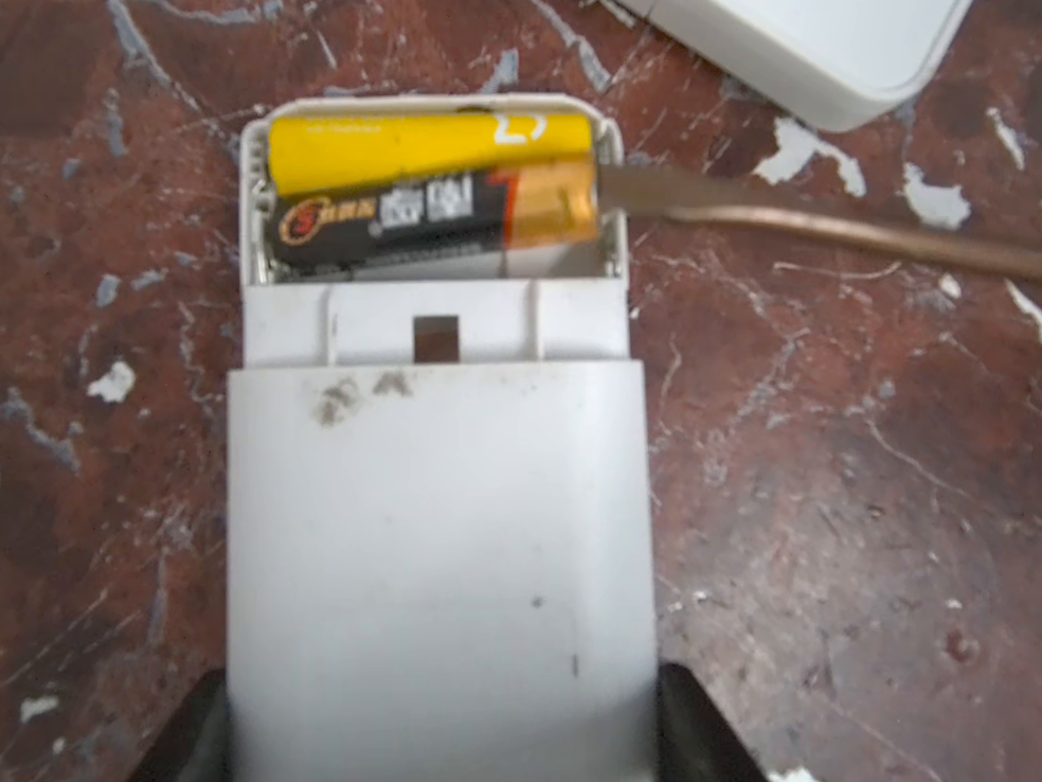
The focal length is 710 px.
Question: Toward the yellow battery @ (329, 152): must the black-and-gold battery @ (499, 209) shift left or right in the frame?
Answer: left

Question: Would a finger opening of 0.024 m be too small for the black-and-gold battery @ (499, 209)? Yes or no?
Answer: no

